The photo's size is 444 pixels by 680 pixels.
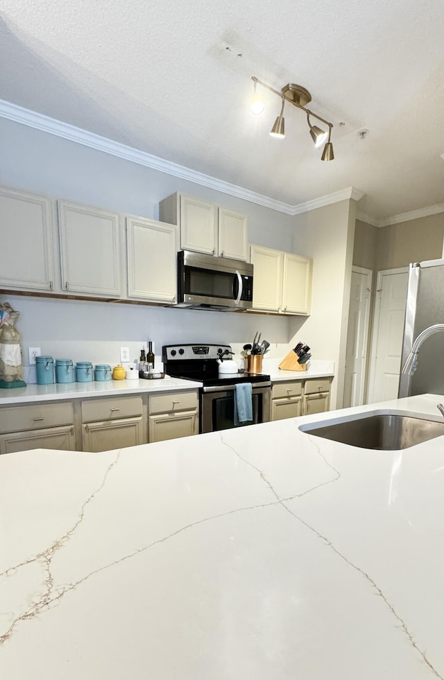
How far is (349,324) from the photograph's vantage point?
13.2 ft

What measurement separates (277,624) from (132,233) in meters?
2.47

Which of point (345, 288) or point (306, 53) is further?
point (345, 288)

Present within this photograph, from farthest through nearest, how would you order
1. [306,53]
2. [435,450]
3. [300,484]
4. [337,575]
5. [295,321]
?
[295,321], [306,53], [435,450], [300,484], [337,575]

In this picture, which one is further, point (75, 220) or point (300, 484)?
point (75, 220)

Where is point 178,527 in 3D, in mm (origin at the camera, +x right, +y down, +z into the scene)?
(-76, 328, 587)

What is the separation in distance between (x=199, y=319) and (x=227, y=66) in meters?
1.92

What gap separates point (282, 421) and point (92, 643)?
3.19ft

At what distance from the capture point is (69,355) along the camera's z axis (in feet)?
8.20

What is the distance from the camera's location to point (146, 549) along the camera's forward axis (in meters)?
0.53

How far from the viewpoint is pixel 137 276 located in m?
2.53

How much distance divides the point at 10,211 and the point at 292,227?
9.52 ft

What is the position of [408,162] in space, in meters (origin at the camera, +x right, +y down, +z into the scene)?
(1.53, -1.46, 2.77)

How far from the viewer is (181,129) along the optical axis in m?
2.36

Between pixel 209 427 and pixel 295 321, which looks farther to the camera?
pixel 295 321

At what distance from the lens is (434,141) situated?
2.46 metres

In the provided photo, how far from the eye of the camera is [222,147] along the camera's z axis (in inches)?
102

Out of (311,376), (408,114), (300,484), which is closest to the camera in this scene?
(300,484)

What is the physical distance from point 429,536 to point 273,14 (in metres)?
2.01

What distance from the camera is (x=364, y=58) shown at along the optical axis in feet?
5.64

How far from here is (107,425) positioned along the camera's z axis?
213cm

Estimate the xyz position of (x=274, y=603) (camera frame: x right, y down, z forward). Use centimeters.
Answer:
(7, 34, 43)

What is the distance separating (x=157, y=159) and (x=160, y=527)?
291 centimetres
